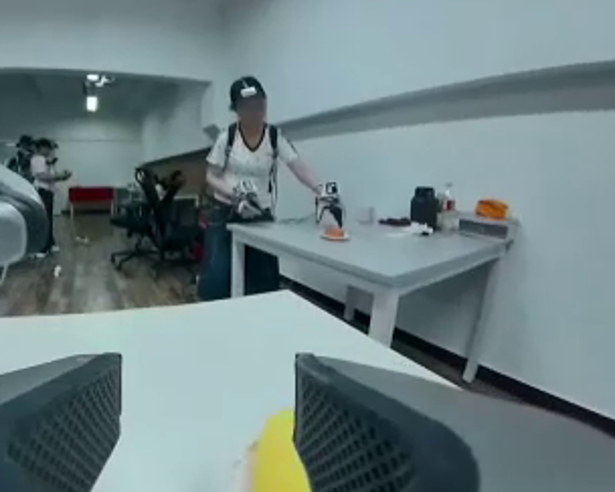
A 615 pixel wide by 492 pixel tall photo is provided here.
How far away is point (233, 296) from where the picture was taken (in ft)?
5.556

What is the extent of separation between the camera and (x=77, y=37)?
6.623 ft

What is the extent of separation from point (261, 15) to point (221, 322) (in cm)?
306.1

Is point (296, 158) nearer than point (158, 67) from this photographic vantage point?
Yes

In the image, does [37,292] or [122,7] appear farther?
[122,7]

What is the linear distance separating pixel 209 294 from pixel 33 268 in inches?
93.26

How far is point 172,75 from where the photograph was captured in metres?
2.780

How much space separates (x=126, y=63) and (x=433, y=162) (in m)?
2.971

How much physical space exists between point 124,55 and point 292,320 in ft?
10.869

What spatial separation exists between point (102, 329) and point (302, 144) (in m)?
2.380

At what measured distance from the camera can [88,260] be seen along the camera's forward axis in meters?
2.916

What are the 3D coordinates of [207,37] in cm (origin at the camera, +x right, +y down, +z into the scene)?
(-101.6, -241.8, 291.6)

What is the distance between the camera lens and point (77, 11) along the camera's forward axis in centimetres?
193.0

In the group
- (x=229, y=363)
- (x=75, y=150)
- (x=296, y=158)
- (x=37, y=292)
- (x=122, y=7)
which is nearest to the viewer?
(x=229, y=363)

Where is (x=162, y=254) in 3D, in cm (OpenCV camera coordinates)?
(-134.3, 10.3, 267.0)

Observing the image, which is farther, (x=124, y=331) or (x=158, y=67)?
(x=158, y=67)

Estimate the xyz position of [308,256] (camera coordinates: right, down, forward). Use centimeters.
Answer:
(0.4, 3.5, 109.2)

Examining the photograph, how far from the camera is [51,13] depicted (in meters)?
1.763

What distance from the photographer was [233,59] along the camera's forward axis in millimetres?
2964

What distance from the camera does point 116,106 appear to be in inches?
182.97

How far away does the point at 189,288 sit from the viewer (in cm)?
252.9

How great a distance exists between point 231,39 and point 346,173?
2172mm

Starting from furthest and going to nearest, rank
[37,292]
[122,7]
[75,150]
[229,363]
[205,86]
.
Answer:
[75,150] → [205,86] → [122,7] → [37,292] → [229,363]
